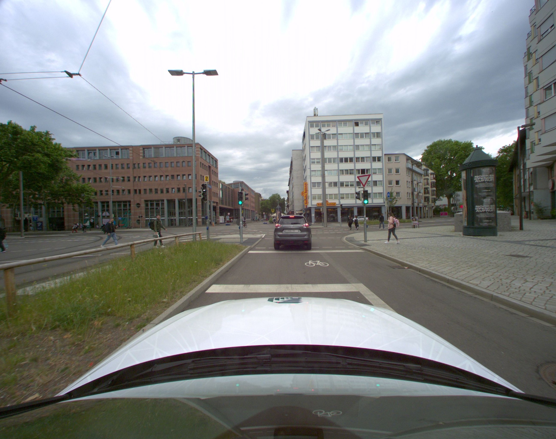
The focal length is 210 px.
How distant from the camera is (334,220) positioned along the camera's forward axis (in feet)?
171

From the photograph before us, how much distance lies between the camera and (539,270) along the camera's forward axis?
5139 mm

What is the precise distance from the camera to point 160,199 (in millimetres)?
51081

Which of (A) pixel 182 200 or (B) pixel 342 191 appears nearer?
(B) pixel 342 191

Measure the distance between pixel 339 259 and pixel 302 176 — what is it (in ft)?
188

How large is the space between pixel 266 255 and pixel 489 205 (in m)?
13.3

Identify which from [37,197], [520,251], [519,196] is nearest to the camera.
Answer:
[520,251]

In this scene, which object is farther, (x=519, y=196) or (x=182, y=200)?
(x=182, y=200)

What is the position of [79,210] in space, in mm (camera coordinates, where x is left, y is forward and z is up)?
(50296, 51684, 1948)

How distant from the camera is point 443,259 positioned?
679 centimetres

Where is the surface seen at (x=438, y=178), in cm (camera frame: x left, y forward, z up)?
(-5636, 7498, 1423)

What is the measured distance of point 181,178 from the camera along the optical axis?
5090 cm

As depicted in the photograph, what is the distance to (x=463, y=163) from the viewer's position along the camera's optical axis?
12839mm

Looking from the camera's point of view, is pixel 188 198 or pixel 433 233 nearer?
pixel 433 233

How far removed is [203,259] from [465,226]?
1540 cm

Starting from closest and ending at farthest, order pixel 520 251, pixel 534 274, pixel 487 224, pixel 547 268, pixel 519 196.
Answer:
1. pixel 534 274
2. pixel 547 268
3. pixel 520 251
4. pixel 487 224
5. pixel 519 196

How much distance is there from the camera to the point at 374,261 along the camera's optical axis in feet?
23.5

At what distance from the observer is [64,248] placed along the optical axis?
13.2 m

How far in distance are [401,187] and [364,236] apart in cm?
4104

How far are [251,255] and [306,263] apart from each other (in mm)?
2580

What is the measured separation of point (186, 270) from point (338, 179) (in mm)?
47267

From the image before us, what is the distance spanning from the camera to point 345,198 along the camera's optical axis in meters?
48.9

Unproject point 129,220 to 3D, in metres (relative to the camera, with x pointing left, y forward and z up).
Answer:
(37.78, 51.70, -0.65)
